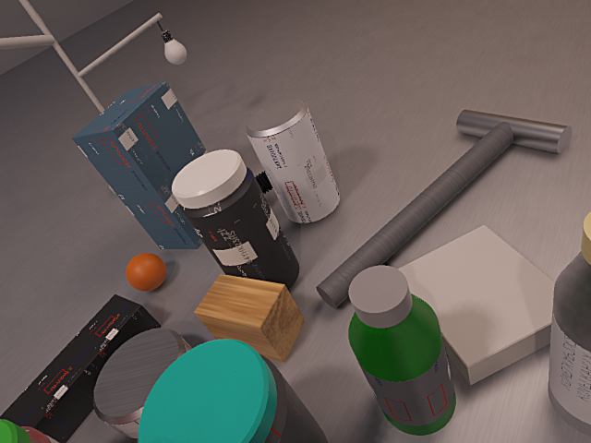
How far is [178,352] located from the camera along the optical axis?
0.337 meters

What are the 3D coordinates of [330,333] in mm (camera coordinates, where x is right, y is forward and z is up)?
(29, 341, -93)

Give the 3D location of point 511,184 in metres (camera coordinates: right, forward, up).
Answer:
(0.207, 0.393, 0.036)

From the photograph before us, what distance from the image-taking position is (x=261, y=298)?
32.5 cm

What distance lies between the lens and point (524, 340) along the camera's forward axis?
260mm

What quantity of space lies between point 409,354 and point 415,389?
0.093ft

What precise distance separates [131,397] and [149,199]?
21.3 centimetres

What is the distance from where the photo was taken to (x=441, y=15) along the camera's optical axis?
0.774 meters

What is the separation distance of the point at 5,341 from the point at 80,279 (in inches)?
4.21

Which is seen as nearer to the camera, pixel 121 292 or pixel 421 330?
pixel 421 330

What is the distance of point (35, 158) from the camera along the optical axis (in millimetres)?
1028

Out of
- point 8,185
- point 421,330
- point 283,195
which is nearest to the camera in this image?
point 421,330

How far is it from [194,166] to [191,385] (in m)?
0.182

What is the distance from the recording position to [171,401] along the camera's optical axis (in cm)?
21.8

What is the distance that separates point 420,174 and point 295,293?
193mm

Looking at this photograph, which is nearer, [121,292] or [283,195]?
[283,195]

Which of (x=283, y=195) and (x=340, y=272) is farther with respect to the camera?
(x=283, y=195)

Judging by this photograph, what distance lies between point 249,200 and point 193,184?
0.045 metres

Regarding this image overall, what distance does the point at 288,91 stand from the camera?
76.2cm

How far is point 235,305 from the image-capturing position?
32.9cm

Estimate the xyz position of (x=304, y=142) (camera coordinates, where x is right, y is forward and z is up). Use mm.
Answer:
(8, 395, 76)

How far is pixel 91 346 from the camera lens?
0.376 m

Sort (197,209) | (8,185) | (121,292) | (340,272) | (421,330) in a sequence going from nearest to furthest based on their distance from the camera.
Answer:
(421,330) → (197,209) → (340,272) → (121,292) → (8,185)
